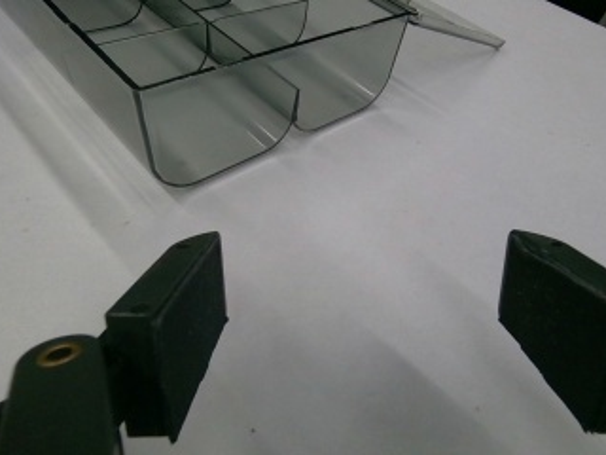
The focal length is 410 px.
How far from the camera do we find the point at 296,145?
17.6 centimetres

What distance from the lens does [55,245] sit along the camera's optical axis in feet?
0.435

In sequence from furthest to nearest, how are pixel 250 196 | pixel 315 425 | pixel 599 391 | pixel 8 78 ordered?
pixel 8 78, pixel 250 196, pixel 315 425, pixel 599 391

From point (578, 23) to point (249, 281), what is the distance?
352 mm

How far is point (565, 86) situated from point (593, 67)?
47mm

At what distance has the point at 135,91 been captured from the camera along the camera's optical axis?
0.112m

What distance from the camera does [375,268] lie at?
140 millimetres

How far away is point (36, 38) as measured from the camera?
7.01 inches

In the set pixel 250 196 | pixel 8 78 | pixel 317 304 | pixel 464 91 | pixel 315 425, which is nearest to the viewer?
pixel 315 425

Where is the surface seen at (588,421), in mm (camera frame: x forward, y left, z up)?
(66, -48, -33)

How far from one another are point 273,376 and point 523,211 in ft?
0.408

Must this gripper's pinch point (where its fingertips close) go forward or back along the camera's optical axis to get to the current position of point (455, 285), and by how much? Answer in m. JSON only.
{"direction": "forward", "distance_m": 0.028}

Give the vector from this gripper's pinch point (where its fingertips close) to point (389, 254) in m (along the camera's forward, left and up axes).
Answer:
(0.033, -0.015, -0.003)

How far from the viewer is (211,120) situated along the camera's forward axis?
0.136m

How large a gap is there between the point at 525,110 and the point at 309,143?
130mm

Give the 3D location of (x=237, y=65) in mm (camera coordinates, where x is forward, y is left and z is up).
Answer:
(128, 20, 50)

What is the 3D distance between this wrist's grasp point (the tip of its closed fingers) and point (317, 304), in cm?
2.7

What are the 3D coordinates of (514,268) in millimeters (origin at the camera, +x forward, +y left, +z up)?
(85, -45, -9)

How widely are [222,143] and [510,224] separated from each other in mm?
117

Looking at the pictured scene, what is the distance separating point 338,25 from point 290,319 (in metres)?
0.152

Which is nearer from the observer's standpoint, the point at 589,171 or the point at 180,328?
the point at 180,328

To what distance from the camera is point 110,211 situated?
14.4cm

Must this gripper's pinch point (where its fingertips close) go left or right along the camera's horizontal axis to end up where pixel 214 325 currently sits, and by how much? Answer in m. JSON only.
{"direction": "left", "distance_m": 0.034}

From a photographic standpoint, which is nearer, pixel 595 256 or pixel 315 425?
pixel 315 425

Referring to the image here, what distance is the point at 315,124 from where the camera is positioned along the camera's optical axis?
17.9 centimetres

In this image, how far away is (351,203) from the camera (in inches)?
6.25

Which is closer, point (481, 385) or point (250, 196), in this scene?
point (481, 385)
